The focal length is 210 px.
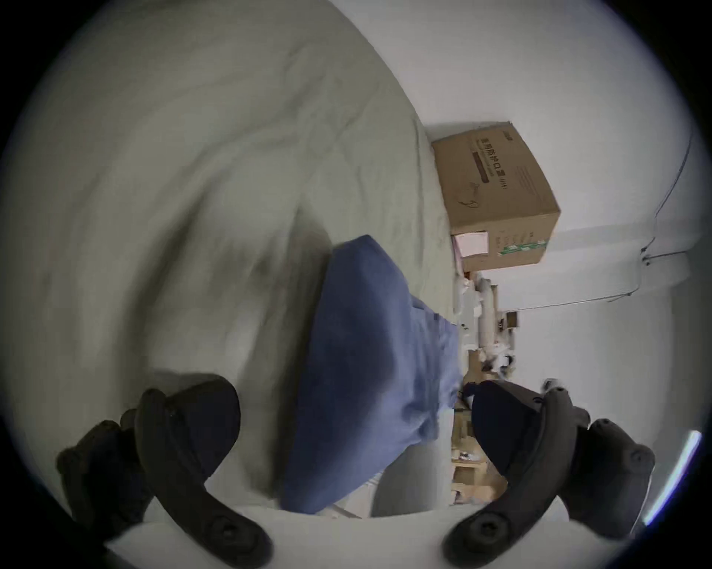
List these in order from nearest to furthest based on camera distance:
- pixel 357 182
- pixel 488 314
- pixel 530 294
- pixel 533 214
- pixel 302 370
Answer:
pixel 302 370 → pixel 357 182 → pixel 533 214 → pixel 488 314 → pixel 530 294

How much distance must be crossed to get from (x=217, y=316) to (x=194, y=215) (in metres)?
0.04

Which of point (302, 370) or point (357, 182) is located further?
point (357, 182)

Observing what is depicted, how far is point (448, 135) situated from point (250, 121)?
120.5 centimetres

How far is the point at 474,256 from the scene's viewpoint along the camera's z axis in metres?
0.95

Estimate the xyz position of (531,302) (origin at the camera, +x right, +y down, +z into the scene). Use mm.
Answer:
(2213, 210, 2066)

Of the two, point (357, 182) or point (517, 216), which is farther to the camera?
point (517, 216)

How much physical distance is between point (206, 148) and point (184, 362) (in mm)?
95

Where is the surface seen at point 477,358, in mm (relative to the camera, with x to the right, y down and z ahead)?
(824, 498, 1228)

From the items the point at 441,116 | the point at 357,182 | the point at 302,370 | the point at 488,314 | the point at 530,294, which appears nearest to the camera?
the point at 302,370

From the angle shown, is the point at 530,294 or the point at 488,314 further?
the point at 530,294

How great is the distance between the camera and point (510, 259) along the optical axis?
36.27 inches

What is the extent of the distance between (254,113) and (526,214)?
0.89m

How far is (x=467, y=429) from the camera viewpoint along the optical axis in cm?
100.7

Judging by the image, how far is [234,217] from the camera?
0.09 m

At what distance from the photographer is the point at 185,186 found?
0.06 m

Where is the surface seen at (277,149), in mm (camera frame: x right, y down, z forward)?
(-48, -83, 106)

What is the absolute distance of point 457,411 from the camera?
3.483ft

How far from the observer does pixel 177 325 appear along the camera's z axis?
0.06m

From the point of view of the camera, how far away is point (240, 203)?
0.287 ft

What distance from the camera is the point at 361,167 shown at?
19.2 cm

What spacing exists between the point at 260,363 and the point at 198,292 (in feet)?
0.14

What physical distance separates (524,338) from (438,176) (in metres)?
2.45
